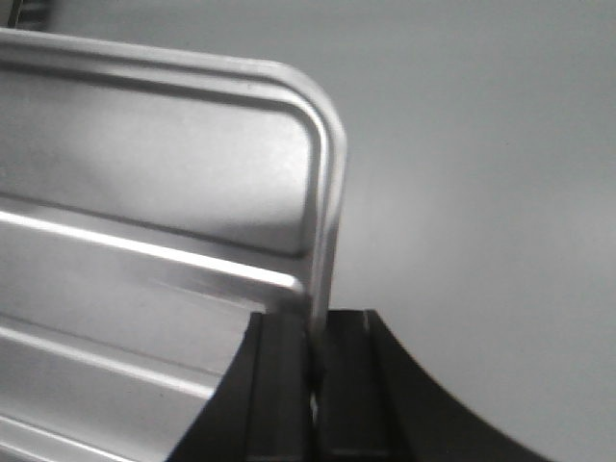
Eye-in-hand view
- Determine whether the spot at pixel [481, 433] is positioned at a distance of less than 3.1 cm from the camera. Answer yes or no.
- no
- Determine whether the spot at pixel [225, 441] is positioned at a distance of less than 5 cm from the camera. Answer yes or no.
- no
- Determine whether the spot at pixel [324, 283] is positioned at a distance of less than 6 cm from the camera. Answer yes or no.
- no
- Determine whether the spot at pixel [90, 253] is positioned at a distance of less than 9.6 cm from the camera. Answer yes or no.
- no
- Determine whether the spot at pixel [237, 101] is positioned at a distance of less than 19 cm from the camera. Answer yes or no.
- yes
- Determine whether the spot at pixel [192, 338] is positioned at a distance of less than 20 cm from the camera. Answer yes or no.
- yes
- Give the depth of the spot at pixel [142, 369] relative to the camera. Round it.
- 15 cm
